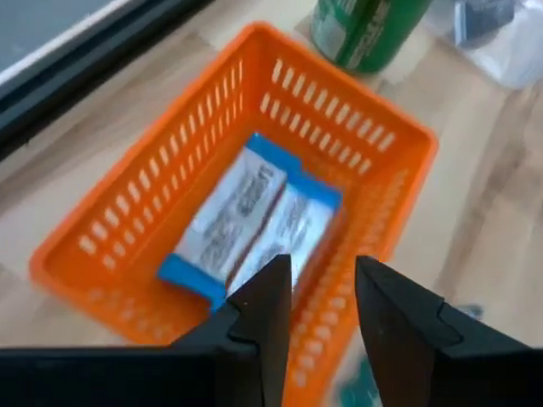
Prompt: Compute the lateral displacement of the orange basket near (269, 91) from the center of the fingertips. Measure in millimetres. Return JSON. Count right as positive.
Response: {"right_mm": -23}

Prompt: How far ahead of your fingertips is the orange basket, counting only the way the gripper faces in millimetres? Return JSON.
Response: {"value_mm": 118}

